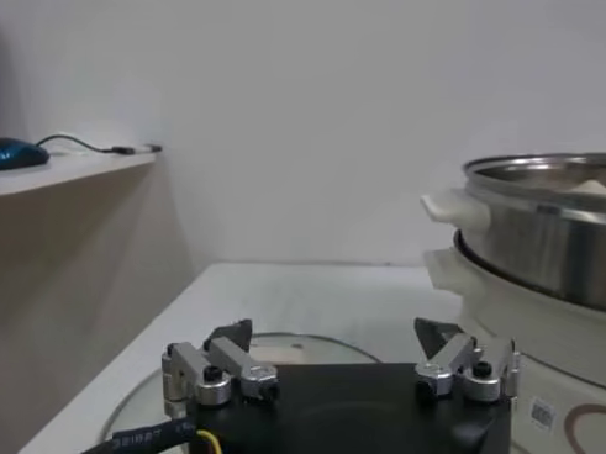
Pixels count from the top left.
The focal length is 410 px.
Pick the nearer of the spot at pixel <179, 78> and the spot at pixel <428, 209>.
The spot at pixel <428, 209> is closer to the camera.
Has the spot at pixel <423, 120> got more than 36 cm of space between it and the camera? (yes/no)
yes
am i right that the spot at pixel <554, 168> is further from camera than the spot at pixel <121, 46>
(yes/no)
no
